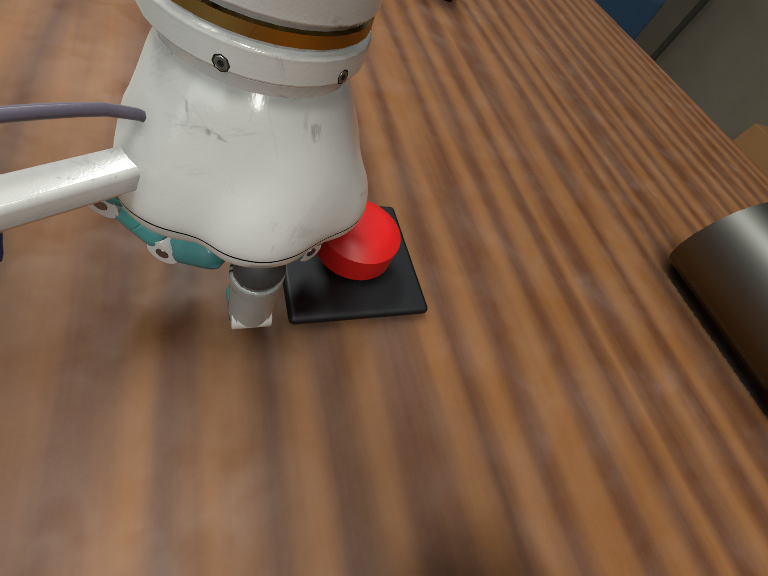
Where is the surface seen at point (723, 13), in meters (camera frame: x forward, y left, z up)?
(2.972, -2.656, 2.148)

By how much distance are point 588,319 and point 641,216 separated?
0.739ft

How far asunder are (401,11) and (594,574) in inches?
26.27

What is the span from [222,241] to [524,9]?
0.913 metres

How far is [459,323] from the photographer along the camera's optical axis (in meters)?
0.285

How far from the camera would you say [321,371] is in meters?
0.230

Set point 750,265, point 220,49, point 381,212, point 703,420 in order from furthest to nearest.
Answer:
point 750,265 → point 703,420 → point 381,212 → point 220,49

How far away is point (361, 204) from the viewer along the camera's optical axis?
142 mm

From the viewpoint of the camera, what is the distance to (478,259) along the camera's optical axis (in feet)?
1.080

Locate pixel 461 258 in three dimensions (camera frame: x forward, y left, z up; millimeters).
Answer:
(323, -66, 25)

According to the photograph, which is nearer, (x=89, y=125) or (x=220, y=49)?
(x=220, y=49)

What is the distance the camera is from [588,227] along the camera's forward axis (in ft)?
1.366

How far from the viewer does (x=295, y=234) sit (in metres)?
0.122

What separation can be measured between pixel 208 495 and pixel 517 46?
750 millimetres

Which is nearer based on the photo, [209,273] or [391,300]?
[209,273]

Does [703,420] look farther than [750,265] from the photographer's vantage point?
No

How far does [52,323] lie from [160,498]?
106 mm

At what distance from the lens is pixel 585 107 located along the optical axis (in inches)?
23.58

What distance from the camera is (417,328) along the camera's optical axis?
10.62 inches

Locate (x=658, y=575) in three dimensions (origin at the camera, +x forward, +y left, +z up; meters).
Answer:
(0.234, -0.169, -0.177)

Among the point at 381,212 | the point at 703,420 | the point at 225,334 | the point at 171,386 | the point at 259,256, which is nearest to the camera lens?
the point at 259,256

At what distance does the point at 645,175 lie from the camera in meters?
0.540

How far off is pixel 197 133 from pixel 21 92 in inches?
10.81
